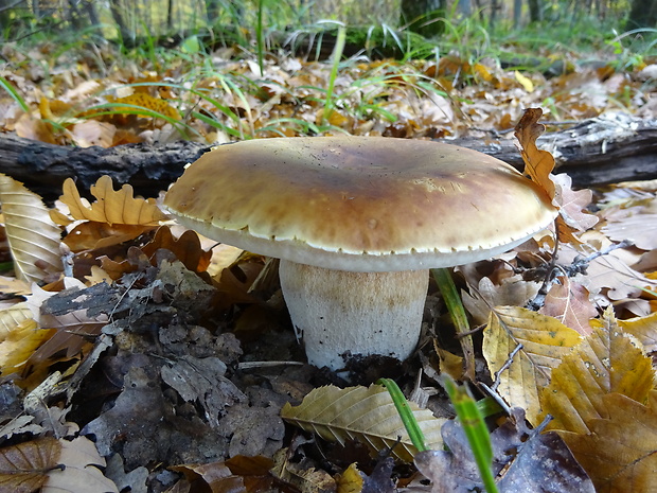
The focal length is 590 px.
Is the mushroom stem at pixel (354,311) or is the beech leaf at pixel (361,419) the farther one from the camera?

The mushroom stem is deeper.

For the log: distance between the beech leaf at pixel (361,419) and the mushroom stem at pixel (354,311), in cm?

About 5.6 cm apart.

